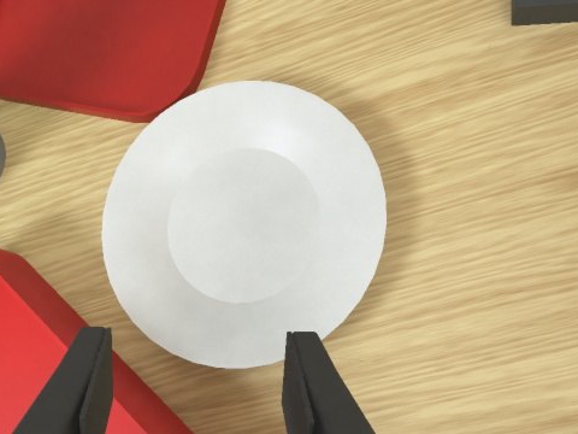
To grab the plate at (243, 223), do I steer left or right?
Right
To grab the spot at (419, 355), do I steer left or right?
Right
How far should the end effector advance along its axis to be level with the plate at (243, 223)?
~17.3cm
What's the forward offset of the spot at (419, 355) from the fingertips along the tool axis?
~11.3cm
